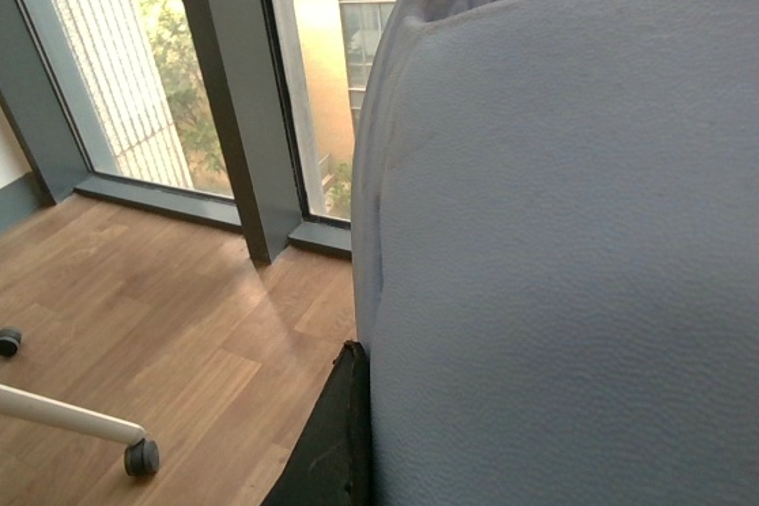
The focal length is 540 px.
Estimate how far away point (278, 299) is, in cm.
106.7
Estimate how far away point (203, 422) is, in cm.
85.1
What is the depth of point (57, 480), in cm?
80.8
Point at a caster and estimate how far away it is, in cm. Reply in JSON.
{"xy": [140, 457], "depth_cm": 78.4}
